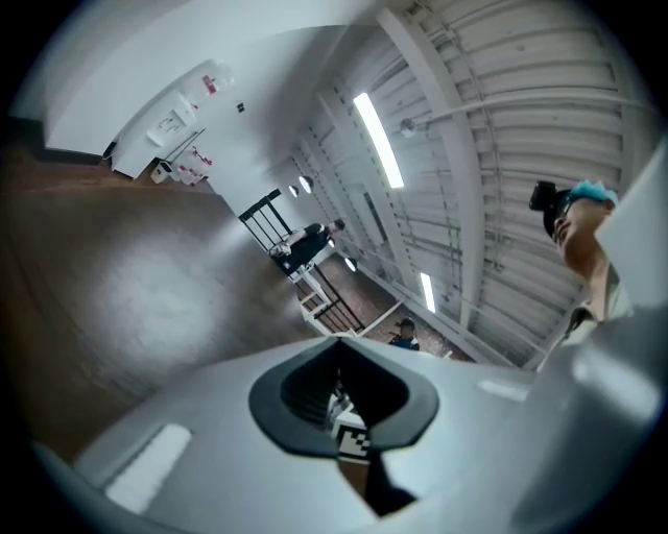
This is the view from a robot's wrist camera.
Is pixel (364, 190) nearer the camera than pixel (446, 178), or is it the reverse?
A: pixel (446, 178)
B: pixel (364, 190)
A: pixel (446, 178)
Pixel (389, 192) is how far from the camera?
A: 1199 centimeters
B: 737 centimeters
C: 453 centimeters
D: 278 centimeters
D: 278 centimeters
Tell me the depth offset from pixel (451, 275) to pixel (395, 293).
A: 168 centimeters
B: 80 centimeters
A: 168 centimeters
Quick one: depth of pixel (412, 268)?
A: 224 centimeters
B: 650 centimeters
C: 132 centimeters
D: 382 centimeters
D: 382 centimeters
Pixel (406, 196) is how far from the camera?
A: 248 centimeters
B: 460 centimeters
A: 248 centimeters
